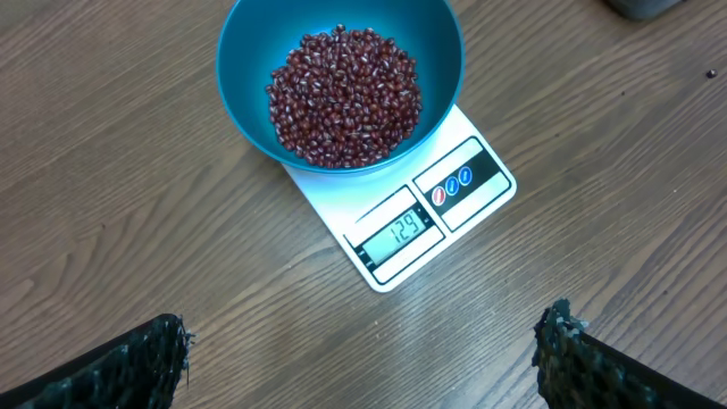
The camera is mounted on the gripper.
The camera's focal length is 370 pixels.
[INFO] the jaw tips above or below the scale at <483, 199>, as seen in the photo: below
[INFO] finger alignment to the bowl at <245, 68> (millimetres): left 89, up 43
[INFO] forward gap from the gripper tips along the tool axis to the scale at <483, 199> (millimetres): 211
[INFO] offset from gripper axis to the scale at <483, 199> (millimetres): right 100, down 60
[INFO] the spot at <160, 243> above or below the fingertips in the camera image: above
